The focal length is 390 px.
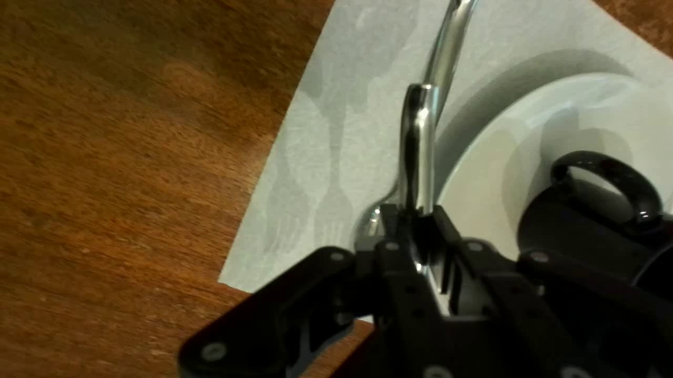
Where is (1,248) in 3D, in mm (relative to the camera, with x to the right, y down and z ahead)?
(-198, 34, 226)

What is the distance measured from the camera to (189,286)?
264 mm

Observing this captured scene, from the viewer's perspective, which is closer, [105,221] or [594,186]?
[105,221]

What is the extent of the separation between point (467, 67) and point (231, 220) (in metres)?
0.18

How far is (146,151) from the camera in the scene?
8.88 inches

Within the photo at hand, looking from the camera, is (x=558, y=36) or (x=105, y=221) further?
(x=558, y=36)

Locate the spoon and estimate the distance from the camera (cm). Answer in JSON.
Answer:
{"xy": [451, 50], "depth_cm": 24.3}

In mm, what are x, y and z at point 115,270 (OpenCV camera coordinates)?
(-143, 52, 247)

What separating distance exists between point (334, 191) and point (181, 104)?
0.11 m

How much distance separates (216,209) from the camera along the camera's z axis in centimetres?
24.8

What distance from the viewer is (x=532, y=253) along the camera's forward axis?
12.2 cm

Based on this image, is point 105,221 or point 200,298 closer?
point 105,221

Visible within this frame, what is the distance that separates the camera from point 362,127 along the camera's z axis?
251 millimetres

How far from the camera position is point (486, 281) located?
0.332ft

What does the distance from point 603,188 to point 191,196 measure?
0.942 ft

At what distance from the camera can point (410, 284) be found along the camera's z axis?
10.0cm

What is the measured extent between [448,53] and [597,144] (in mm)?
144

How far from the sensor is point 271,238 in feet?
0.87
